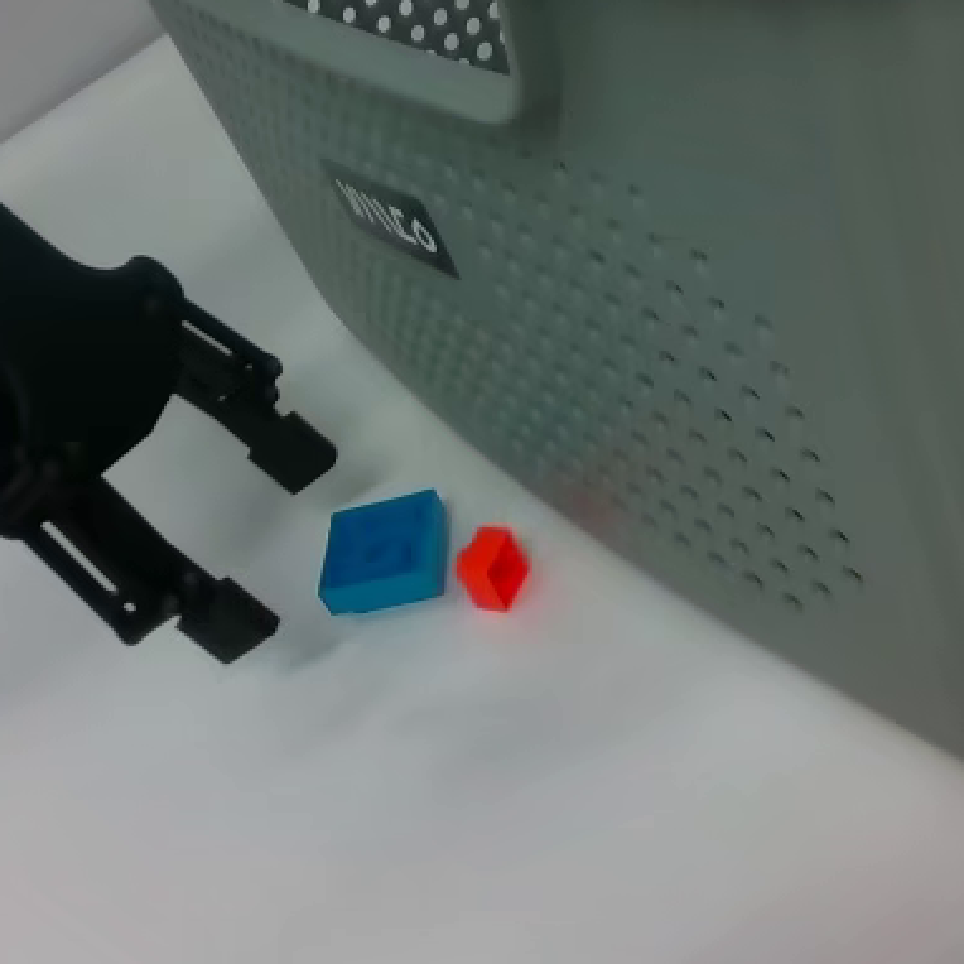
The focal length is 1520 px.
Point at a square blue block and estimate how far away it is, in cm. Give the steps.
Location: (389, 548)
Opposite edges: (325, 567), (448, 541)
Apparent size = sqrt((448 - 325)^2 + (567 - 541)^2) = 126 px
Real size ≈ 3.4 cm
Depth = focal length * real size / apparent size = 1520 * 3.4 / 126 = 41.0 cm
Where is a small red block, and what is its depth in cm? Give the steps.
Location: (495, 569)
Opposite edges: (472, 598), (516, 543)
Apparent size = sqrt((516 - 472)^2 + (598 - 543)^2) = 70 px
Real size ≈ 1.8 cm
Depth = focal length * real size / apparent size = 1520 * 1.8 / 70 = 39.1 cm
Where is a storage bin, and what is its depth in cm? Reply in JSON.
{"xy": [738, 220], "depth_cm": 22.4}
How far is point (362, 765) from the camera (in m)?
0.37
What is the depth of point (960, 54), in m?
0.18
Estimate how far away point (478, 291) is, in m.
0.33
